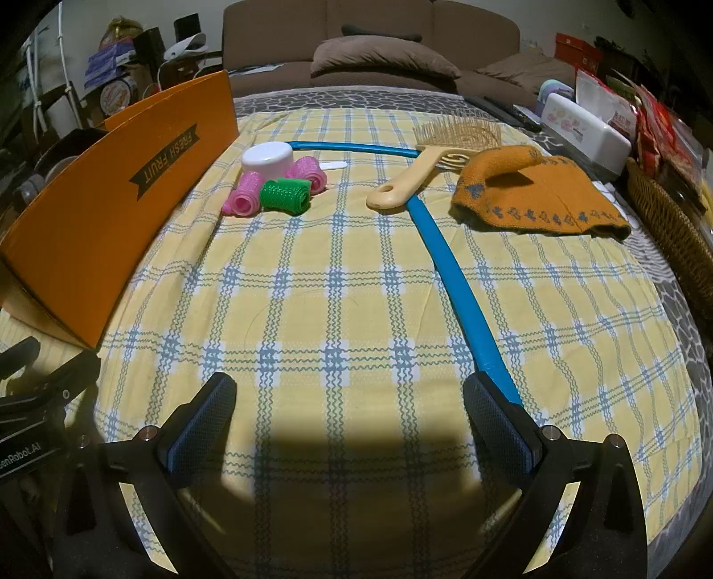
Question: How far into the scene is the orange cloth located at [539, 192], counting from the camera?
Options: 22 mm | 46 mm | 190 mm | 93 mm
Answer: 190 mm

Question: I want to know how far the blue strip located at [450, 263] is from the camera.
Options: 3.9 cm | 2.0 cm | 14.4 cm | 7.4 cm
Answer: 14.4 cm

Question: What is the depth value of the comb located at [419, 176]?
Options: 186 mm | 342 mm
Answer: 186 mm

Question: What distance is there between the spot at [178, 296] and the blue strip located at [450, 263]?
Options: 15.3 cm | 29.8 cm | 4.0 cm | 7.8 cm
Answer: 15.3 cm

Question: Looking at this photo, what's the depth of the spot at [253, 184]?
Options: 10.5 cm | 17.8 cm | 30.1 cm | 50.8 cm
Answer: 17.8 cm

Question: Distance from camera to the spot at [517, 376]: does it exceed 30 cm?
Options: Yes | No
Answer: No

